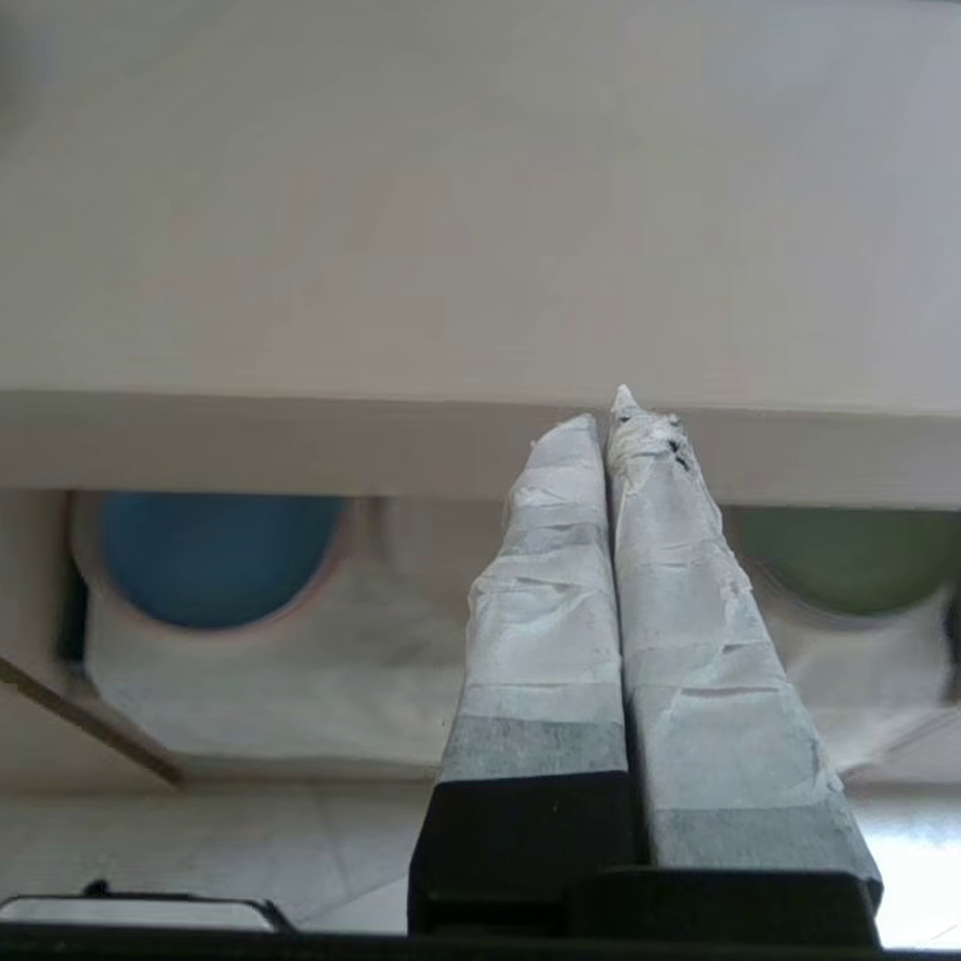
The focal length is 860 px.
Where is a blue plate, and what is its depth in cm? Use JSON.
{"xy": [218, 553], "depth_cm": 72.8}
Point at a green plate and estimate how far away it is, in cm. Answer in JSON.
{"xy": [858, 553], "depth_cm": 76.1}
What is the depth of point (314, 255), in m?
0.34
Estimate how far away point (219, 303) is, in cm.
32.7
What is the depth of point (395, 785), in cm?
113.0
